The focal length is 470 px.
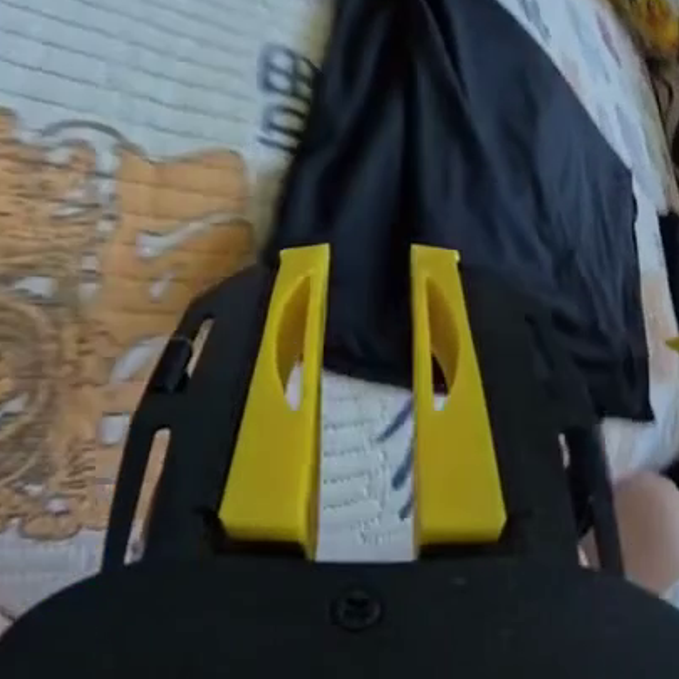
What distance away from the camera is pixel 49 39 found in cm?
14.2

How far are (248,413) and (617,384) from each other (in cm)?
41.8

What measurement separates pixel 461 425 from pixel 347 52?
22.8cm

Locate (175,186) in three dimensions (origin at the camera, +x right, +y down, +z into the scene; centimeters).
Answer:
(-6.9, -6.0, 18.0)

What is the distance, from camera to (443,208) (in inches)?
10.03

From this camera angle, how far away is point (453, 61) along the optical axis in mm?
260

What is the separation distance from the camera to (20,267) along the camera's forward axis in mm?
144

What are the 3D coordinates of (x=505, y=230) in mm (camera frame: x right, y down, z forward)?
(112, -71, 297)

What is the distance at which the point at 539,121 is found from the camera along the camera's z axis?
33.4cm

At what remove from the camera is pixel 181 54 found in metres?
0.180

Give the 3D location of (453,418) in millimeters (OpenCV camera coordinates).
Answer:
(19, 14, 80)

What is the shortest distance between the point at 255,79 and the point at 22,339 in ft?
0.514

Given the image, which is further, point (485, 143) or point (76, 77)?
point (485, 143)

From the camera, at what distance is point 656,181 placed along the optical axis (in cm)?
68.6

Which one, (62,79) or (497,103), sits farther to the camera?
(497,103)

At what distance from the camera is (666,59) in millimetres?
865

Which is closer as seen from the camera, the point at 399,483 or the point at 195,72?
the point at 195,72

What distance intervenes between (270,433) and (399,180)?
0.196 m

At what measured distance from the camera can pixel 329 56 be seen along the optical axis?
0.732ft

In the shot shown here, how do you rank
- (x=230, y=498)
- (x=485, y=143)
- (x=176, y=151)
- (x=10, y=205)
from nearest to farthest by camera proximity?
(x=230, y=498), (x=10, y=205), (x=176, y=151), (x=485, y=143)

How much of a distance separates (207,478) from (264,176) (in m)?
0.163

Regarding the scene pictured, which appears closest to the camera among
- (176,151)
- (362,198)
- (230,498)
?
(230,498)

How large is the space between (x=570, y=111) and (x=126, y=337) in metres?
0.424
